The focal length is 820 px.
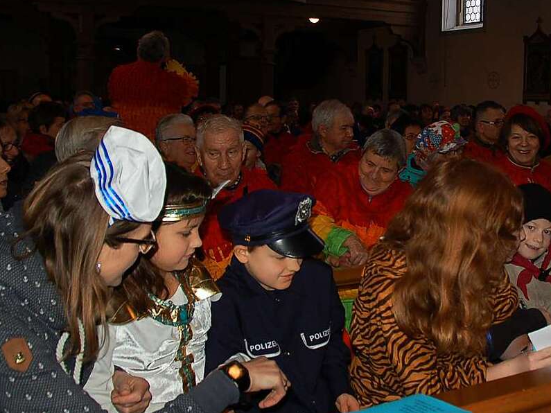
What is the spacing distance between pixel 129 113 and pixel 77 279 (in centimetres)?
419

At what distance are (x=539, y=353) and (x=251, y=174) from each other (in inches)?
90.3

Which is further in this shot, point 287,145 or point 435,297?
point 287,145

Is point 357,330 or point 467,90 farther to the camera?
point 467,90

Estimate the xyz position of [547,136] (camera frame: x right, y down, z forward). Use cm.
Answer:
(192, -49, 572)

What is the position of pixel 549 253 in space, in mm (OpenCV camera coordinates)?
(1173, 200, 3456)

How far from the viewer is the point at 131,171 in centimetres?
190

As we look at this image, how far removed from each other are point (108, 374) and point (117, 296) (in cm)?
23

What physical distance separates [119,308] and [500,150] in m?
4.17

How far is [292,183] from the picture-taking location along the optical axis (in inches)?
242

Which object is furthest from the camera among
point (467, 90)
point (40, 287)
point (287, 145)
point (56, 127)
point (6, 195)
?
point (467, 90)

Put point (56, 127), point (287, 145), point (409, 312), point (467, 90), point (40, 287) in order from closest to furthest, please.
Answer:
1. point (40, 287)
2. point (409, 312)
3. point (56, 127)
4. point (287, 145)
5. point (467, 90)

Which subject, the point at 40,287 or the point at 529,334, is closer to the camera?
the point at 40,287

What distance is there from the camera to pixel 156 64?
5.93m

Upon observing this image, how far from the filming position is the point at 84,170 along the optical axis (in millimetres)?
1945

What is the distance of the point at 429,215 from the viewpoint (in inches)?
99.2

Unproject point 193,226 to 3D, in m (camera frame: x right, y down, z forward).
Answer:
(-0.24, 0.06, 2.42)

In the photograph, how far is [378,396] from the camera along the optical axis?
270cm

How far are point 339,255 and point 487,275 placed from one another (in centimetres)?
179

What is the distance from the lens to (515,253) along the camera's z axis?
3403mm

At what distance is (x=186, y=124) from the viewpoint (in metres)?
5.23

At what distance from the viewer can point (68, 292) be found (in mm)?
1866

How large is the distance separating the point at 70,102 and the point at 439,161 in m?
11.8
